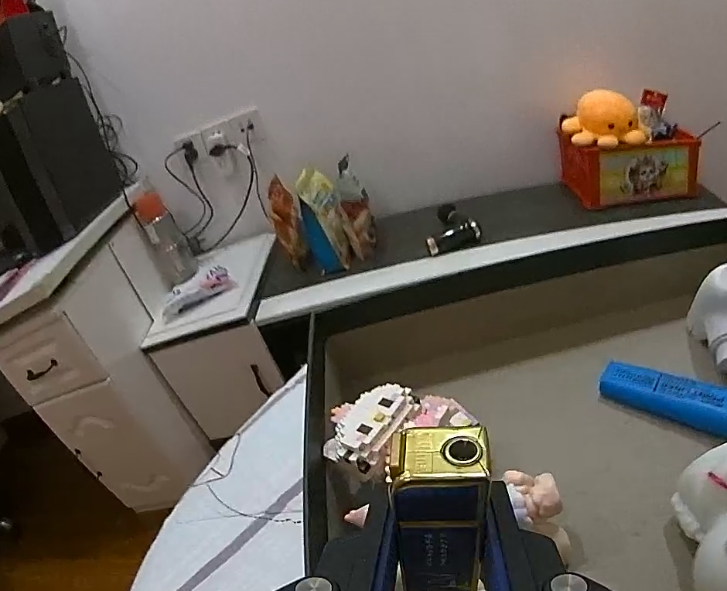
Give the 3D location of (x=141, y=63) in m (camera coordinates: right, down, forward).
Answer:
(-0.602, -0.632, 1.063)

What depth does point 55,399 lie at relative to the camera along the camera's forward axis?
36.66 inches

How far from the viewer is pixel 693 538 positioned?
131mm

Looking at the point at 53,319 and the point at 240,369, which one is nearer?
the point at 53,319

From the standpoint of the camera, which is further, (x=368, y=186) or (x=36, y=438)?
(x=36, y=438)

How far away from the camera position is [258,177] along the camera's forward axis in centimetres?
124.2

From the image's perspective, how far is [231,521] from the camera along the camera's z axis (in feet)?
0.76

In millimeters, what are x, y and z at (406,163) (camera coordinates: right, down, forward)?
(104, -349, 1222)

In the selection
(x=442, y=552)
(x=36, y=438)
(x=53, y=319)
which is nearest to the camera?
(x=442, y=552)

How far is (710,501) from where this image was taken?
0.12 m

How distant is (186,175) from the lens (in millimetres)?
1224

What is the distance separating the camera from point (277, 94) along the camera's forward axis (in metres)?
1.13

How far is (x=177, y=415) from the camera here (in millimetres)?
1130

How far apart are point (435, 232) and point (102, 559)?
50.90 inches

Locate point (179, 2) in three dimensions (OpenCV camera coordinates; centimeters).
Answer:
(-49.0, -75.8, 98.5)

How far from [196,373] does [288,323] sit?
275 millimetres

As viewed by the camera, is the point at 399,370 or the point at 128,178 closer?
the point at 399,370

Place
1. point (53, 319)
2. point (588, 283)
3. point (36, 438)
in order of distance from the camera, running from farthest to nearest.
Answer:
point (36, 438) > point (53, 319) > point (588, 283)

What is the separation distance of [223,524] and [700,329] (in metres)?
0.29

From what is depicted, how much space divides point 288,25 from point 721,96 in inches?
47.77

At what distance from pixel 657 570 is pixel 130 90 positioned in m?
1.40

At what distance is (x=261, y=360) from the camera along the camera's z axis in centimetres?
107.8

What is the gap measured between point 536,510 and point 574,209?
1.05 metres
